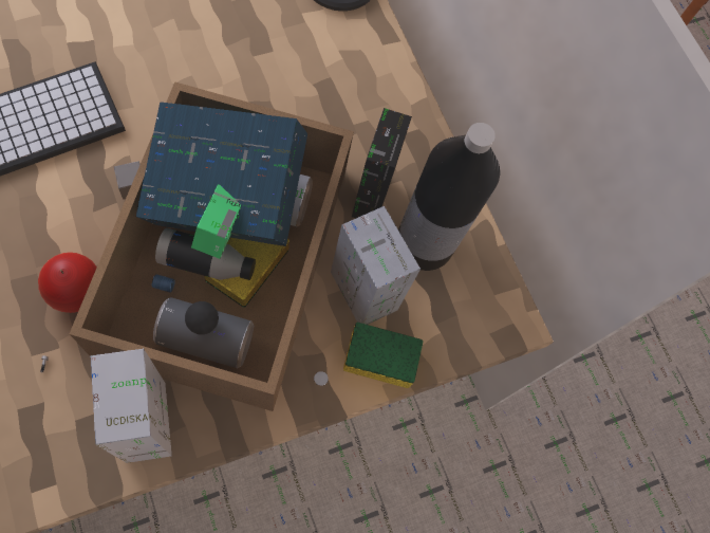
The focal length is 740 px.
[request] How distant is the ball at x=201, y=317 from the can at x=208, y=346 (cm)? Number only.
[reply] 5.5
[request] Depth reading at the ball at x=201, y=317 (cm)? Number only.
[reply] 91.7
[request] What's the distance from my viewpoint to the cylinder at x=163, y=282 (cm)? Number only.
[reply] 101.9
